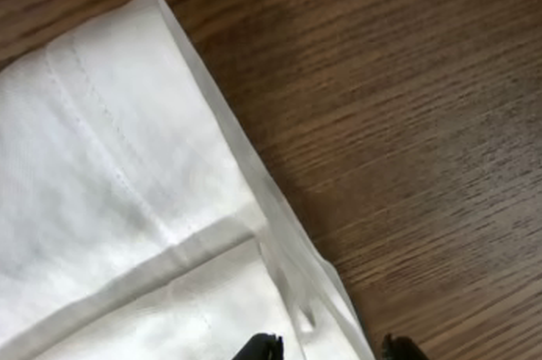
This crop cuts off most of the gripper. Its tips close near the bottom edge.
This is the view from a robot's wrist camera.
### How far does the white cloth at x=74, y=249 lie from the point of view of this shot, in m? Tell me briefly.
The white cloth sits about 0.13 meters away.

### Is the target, the white cloth, left or right of where the fingers are? Tell me briefly.
Looks like left.

